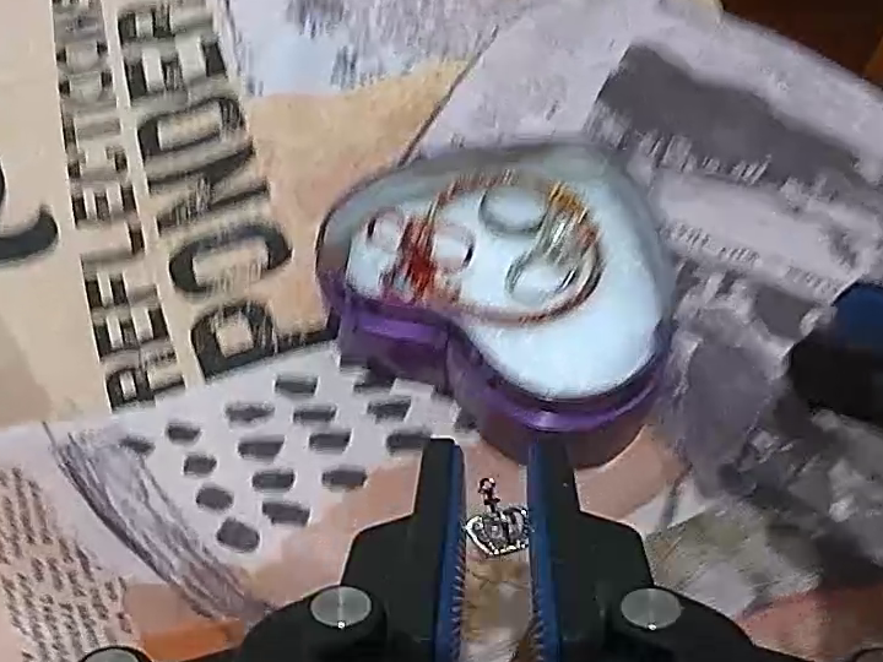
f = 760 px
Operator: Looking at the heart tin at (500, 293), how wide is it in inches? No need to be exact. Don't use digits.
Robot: Four inches.
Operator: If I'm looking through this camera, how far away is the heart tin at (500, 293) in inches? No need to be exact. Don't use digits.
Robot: Eight inches.
